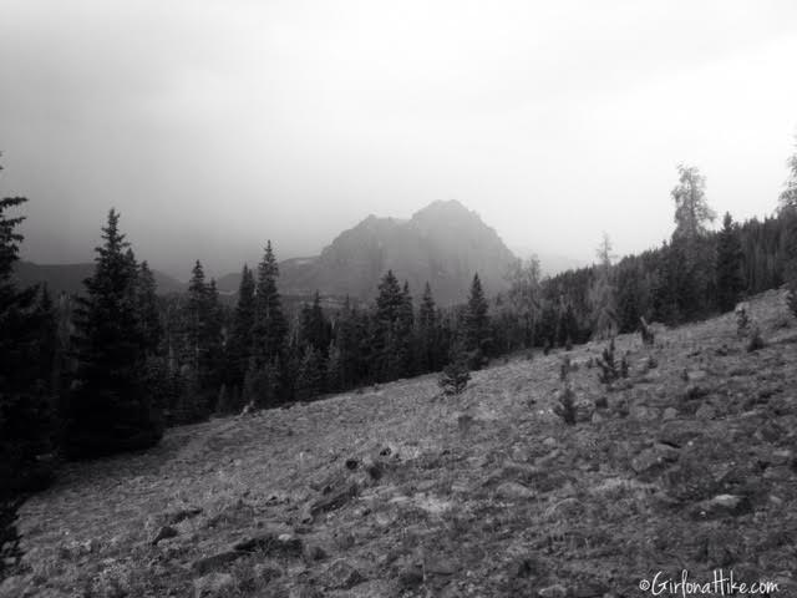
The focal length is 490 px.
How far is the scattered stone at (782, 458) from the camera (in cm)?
756.8
